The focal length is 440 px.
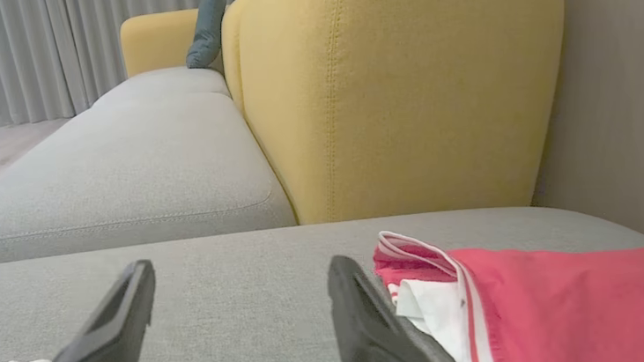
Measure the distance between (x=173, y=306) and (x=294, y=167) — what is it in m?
0.396

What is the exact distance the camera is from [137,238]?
1.843ft

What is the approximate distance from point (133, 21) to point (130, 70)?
29.1 centimetres

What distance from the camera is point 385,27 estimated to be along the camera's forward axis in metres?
0.519

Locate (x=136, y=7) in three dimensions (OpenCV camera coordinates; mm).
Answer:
(-1446, -1364, 3362)

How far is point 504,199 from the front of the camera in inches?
24.76

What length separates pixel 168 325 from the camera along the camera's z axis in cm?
27.0

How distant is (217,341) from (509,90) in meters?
0.468

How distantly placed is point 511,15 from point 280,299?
427 mm

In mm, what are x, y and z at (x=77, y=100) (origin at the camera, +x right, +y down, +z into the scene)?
(-2028, -690, 3418)

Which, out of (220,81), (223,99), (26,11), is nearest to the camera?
(223,99)

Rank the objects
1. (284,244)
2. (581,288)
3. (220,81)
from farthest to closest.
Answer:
(220,81) > (284,244) > (581,288)

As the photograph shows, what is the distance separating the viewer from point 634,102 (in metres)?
0.531

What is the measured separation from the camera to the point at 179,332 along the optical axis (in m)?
0.263

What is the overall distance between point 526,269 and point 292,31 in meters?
0.465

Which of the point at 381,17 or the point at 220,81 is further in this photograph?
the point at 220,81

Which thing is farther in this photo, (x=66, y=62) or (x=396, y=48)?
(x=66, y=62)

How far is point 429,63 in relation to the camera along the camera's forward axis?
53.7cm

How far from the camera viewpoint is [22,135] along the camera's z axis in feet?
9.317

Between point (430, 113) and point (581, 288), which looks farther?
point (430, 113)

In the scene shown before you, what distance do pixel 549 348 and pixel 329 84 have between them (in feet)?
1.262

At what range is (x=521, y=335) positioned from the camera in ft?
0.785

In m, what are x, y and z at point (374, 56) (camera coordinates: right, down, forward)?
(0.055, -0.137, 0.525)
